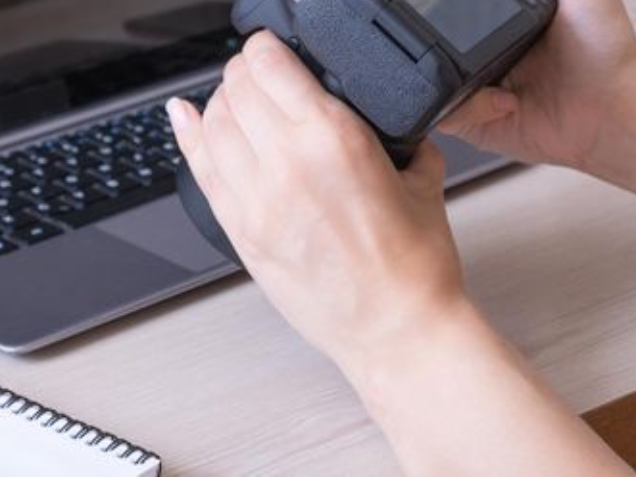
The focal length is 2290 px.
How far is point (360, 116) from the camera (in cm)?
85.2
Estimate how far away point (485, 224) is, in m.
1.012
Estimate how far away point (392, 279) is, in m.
0.841
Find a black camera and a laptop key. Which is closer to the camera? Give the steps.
Black camera: at (391, 12), depth: about 84.5 cm
Laptop key: at (116, 204), depth: about 101.0 cm
Depths: 84.5 < 101.0
Closer: black camera
